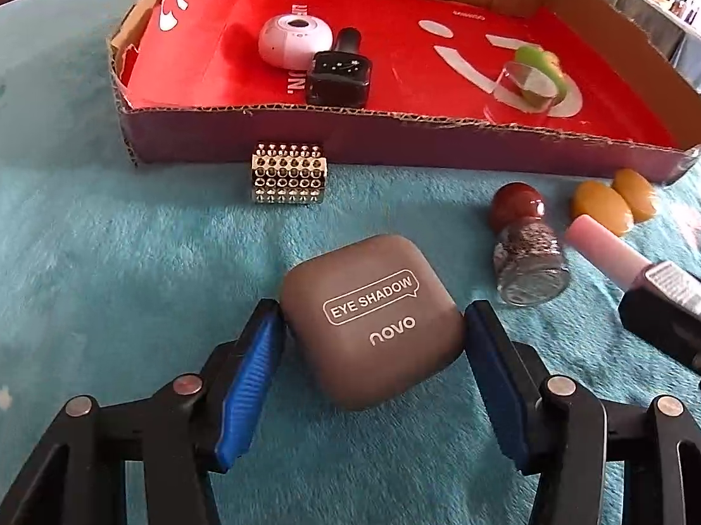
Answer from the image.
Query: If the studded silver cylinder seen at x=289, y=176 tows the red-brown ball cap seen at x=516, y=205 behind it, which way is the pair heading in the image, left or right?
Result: Left
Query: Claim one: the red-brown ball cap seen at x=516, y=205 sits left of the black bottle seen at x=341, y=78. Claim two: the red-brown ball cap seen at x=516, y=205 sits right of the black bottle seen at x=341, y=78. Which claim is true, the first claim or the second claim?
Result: The second claim
